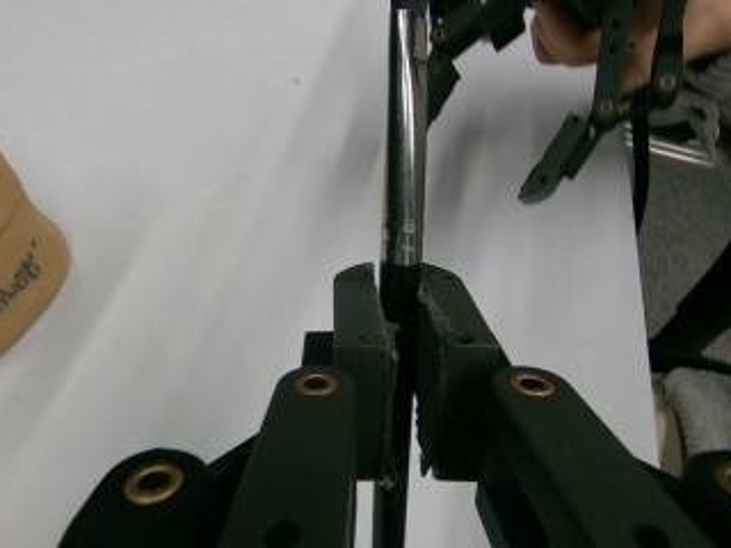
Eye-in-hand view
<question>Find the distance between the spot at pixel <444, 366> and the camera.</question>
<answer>0.078 meters</answer>
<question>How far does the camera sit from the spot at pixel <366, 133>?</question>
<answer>0.327 meters</answer>
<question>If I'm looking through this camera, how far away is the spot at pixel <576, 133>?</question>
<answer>0.210 meters</answer>
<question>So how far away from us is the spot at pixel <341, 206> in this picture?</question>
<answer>0.295 meters</answer>
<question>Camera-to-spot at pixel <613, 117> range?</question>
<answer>0.207 meters</answer>
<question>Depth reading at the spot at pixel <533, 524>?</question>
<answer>0.065 meters</answer>
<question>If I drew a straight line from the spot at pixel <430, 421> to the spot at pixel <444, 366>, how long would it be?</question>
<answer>0.012 meters</answer>
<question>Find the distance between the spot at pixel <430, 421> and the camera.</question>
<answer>0.085 meters</answer>
